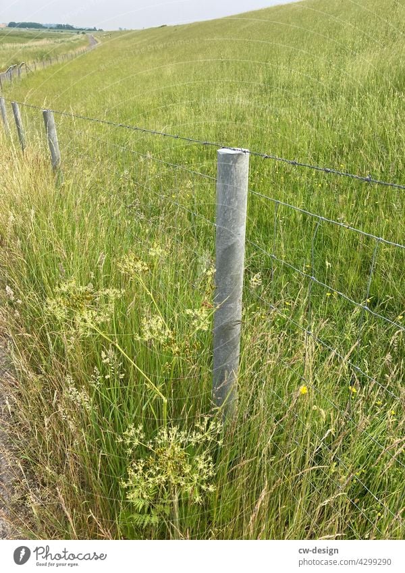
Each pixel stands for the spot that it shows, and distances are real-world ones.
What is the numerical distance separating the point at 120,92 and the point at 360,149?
23.0 feet

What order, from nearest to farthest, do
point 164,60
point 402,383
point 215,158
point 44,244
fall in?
point 402,383 < point 44,244 < point 215,158 < point 164,60

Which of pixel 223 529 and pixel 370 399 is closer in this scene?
pixel 223 529

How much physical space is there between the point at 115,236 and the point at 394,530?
240cm

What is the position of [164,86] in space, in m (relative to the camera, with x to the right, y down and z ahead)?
(-0.72, -3.77, 8.27)

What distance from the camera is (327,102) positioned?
5582 mm

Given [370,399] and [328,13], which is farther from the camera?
[328,13]

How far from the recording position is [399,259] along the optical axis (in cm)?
297

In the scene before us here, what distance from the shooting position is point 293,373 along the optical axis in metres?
2.05

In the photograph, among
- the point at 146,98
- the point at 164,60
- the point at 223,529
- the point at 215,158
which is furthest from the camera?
the point at 164,60

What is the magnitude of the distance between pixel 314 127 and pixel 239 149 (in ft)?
12.1

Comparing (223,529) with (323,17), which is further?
(323,17)

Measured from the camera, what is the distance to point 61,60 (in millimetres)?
27812

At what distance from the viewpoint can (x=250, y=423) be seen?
1723 mm

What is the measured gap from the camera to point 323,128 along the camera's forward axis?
15.9ft

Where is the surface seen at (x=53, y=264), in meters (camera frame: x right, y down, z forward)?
(-0.98, -0.14, 2.90)

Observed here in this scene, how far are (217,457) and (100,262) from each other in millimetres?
1557

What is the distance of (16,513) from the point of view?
179cm

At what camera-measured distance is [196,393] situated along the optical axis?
1.86 metres

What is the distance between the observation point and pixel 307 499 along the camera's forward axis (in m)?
1.60

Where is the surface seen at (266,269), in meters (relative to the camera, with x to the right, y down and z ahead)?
(0.49, -0.13, 3.35)

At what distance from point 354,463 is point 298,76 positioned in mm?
6593

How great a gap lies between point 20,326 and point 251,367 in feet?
5.24
